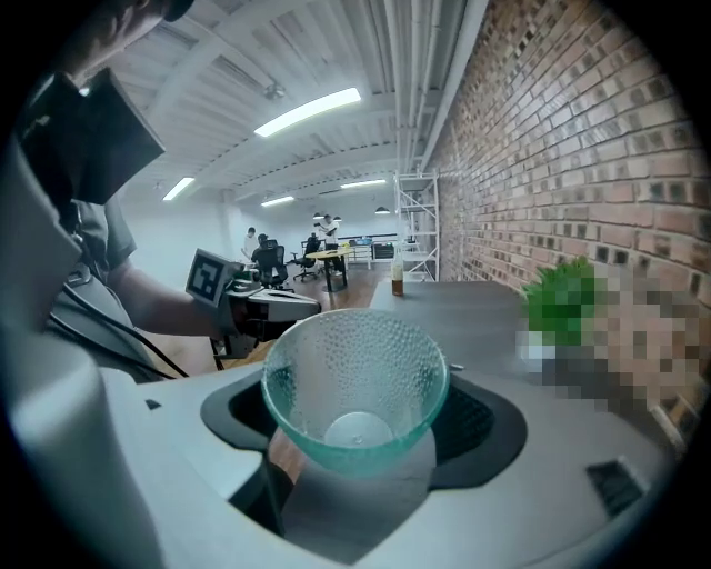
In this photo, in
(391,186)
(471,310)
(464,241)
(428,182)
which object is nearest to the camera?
(471,310)

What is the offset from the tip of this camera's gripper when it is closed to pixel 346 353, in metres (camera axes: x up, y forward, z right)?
(0.003, 0.003, 0.000)

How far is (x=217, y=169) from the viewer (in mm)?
2455

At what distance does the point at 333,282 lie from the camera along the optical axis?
3669 mm

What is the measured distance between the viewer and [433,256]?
2522 millimetres

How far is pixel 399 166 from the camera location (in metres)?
3.210

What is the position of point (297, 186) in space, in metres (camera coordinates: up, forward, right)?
(2.839, 4.535, -1.775)

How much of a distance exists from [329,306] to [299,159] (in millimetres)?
3380

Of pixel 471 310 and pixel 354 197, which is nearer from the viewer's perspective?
pixel 471 310

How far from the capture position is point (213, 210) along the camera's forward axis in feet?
11.711

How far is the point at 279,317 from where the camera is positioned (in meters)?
0.218

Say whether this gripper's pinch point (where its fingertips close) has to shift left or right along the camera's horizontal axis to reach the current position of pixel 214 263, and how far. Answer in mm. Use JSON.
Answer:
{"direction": "left", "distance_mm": 175}

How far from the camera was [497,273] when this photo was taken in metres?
0.901

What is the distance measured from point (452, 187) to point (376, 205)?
11.290 feet

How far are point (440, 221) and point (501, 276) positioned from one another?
167.4cm

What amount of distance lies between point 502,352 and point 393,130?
3.551m

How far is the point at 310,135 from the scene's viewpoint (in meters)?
2.365

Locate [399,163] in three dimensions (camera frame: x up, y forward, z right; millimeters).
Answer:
(2446, 3065, 910)

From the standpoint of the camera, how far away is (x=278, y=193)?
15.440 ft

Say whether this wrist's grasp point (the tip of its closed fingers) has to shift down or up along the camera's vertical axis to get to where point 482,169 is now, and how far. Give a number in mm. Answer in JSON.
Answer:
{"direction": "up", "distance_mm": 838}

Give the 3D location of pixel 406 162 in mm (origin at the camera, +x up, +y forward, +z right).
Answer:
(2468, 3036, 1050)

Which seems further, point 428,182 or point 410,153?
point 410,153

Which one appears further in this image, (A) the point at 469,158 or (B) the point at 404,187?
(B) the point at 404,187

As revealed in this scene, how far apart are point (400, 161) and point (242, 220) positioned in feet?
15.771

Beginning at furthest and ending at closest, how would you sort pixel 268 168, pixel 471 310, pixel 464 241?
pixel 268 168 → pixel 464 241 → pixel 471 310

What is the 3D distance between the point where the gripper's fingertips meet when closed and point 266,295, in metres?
0.182

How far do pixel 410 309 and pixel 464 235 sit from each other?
3.961 feet
